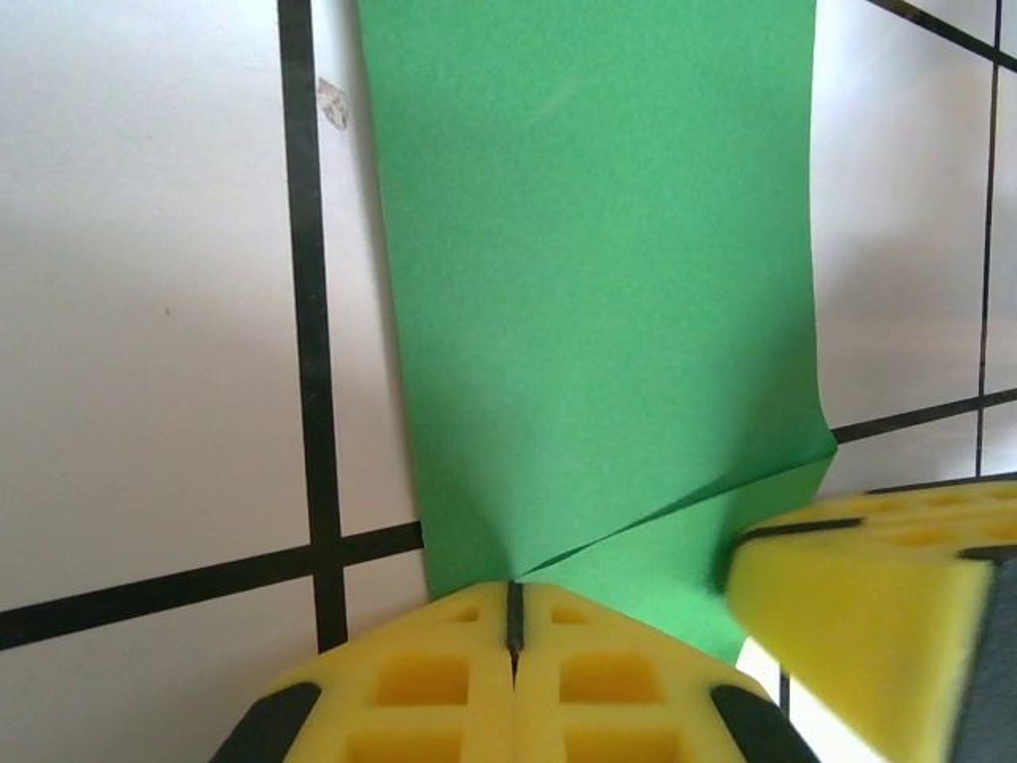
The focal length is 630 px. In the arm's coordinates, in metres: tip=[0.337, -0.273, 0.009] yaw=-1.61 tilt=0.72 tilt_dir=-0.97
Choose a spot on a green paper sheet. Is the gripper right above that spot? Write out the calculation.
Green paper sheet: pixel (595, 159)
Spot straight below the gripper: (505, 608)
Offset right in the image: about 0.016 m
Offset up in the image: about 0.069 m
Image right, in the arm's axes = (cos(yaw), sin(yaw)) = (cos(-1.61), sin(-1.61)) = (-0.039, -0.999)
Image up, in the arm's axes = (-sin(yaw), cos(yaw)) = (0.999, -0.039)
Move = offset right * image right + offset up * image up = 0.016 * (-0.039, -0.999) + 0.069 * (0.999, -0.039) = (0.068, -0.019) m
Target = tip + move = (0.337, -0.273) + (0.068, -0.019) = (0.405, -0.292) m
Length of the move = sqrt(0.068^2 + (-0.019)^2) = 0.071 m
Lined up (within 0.02 m)? 0.071 >= 0.02, so no
